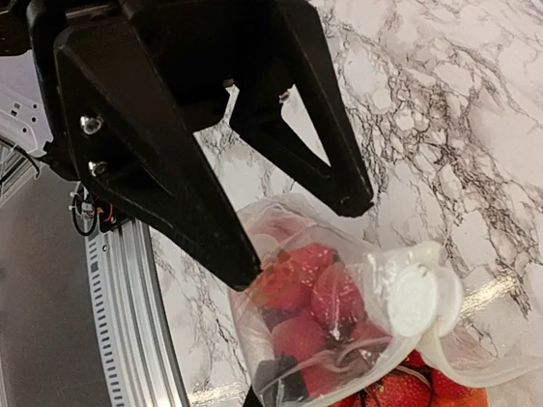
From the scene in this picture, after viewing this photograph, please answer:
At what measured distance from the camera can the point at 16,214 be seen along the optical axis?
62.0 centimetres

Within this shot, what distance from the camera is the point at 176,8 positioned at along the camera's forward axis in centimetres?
8.4

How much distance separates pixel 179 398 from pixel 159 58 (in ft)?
1.27

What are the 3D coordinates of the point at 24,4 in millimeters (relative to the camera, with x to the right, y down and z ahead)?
(-133, -108, 123)

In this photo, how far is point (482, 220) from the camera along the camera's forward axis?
0.30 meters

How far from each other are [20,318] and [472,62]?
0.88 m

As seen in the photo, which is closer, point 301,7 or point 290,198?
point 301,7

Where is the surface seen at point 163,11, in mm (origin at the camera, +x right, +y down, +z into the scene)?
(-31, -55, 82)

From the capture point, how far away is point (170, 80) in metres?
0.11

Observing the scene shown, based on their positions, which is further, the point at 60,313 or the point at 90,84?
the point at 60,313

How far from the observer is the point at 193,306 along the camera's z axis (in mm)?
383

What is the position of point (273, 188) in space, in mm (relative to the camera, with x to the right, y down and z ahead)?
(3, -17, 397)

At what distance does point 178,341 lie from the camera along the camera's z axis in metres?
0.38

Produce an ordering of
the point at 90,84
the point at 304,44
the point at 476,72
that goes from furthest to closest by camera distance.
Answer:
the point at 476,72 → the point at 304,44 → the point at 90,84

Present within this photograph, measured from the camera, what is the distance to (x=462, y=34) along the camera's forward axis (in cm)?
37.2

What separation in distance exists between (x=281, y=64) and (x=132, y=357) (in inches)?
16.55

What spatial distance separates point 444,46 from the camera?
37.6 cm

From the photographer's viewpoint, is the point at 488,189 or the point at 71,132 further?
the point at 488,189

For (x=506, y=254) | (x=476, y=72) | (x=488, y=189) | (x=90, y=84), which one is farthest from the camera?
(x=476, y=72)

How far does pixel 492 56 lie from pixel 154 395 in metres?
0.62

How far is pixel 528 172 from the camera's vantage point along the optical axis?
29.1 cm

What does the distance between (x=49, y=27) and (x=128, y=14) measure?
0.081ft

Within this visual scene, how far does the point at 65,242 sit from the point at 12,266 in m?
0.22
